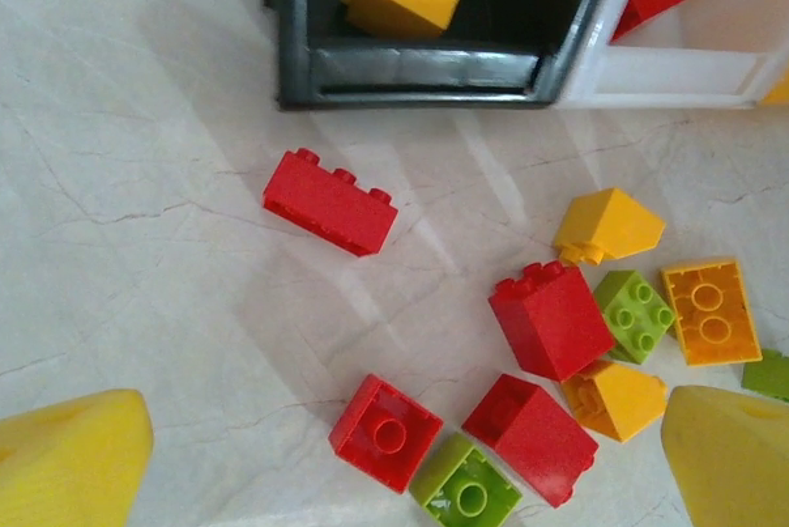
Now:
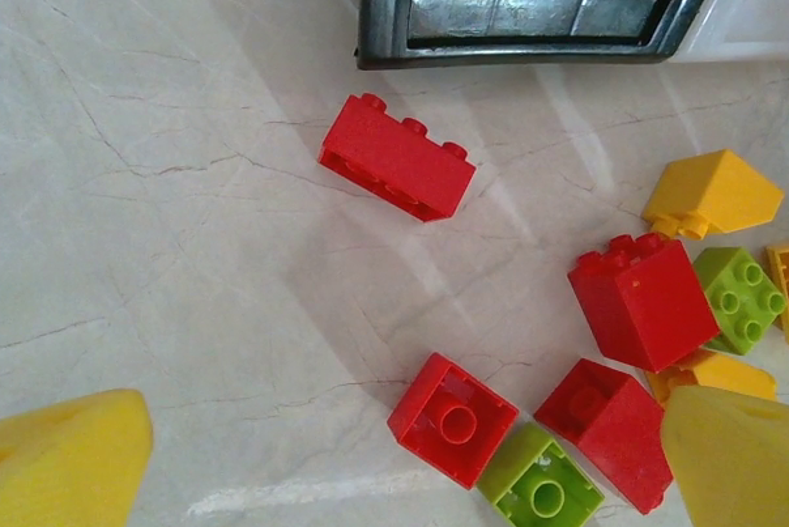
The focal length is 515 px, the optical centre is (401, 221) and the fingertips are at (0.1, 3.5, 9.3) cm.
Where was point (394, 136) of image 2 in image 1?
[326, 185]
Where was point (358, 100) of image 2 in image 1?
[294, 154]
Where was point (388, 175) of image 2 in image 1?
[323, 219]
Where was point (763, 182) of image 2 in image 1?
[646, 214]
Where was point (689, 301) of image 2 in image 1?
[587, 318]
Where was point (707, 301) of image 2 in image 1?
[603, 318]
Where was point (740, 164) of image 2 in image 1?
[626, 199]
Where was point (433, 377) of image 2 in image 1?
[366, 395]
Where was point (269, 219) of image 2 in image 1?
[218, 258]
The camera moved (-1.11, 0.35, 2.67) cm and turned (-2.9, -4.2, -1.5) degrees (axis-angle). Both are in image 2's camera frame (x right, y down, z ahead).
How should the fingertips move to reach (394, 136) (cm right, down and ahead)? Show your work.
Match in image 1: (326, 185)
Lens distortion: small
Without the rotation = (326, 185) rotated by (2.9, 4.2, 1.5) degrees = (365, 158)
Shift in x = 365 - 394 = -29 px
Pixels from centre = 365 - 401 = -36 px
Depth = (focal length × move right - pixels from centre × move ahead) / shift = (515 × (-1.11) - (-36) × 2.67) / (-29) = (-571.65 - (-96.12)) / (-29) = -475.53 / (-29) = 16.4 cm
Right of the camera = (x - centre x) × depth / focal length = (394 - 401) × 16.4 / 515 = -0.2 cm
Down from the camera = (y - centre y) × depth / focal length = (136 - 221) × 16.4 / 515 = -2.7 cm
Offset = (right, down, depth) - fingertips = (-0.2, -2.7, 16.4) - (0.1, 3.5, 9.3) = (-0.3, -6.2, 7.1) cm
Would closing now pinch that exact spot? no
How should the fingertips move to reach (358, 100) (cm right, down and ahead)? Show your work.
Match in image 1: (294, 154)
Lens distortion: small
Without the rotation = (294, 154) rotated by (2.9, 4.2, 1.5) degrees = (334, 126)
Shift in y = 126 - 100 = 26 px
Pixels from centre = 126 - 221 = -95 px
Depth = (focal length × move down - pixels from centre × move ahead) / shift = (515 × 0.35 - (-95) × 2.67) / 26 = (180.25 - (-253.65)) / 26 = 433.9 / 26 = 16.7 cm
Right of the camera = (x - centre x) × depth / focal length = (358 - 401) × 16.7 / 515 = -1.4 cm
Down from the camera = (y - centre y) × depth / focal length = (100 - 221) × 16.7 / 515 = -3.9 cm
Offset = (right, down, depth) - fingertips = (-1.4, -3.9, 16.7) - (0.1, 3.5, 9.3) = (-1.5, -7.4, 7.4) cm
Would closing now pinch that exact spot? no
